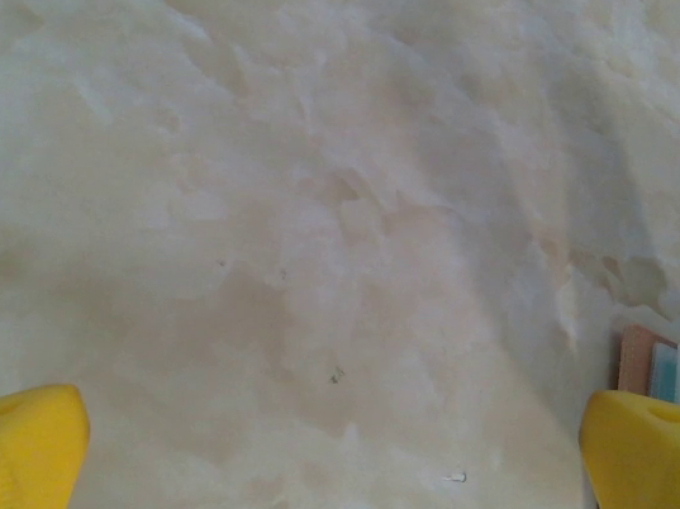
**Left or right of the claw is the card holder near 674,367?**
The card holder near 674,367? right.

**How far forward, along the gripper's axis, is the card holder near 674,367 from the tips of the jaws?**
9.4 cm from the fingertips.

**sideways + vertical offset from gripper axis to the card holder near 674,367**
It's 14.5 cm right and 7.1 cm down.

